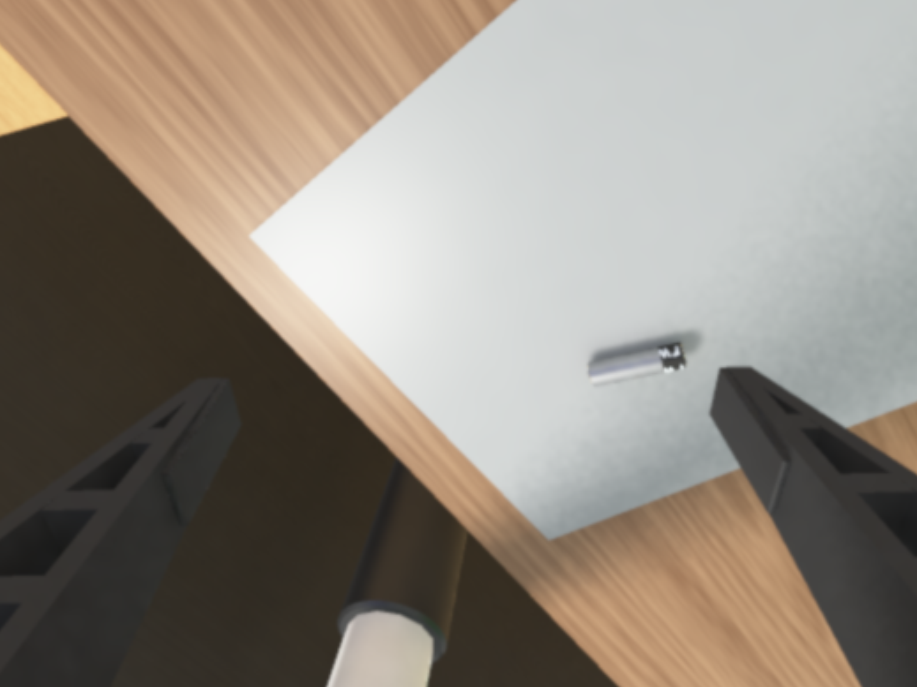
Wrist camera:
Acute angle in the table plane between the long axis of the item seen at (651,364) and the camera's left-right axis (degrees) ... 22
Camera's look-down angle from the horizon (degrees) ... 54
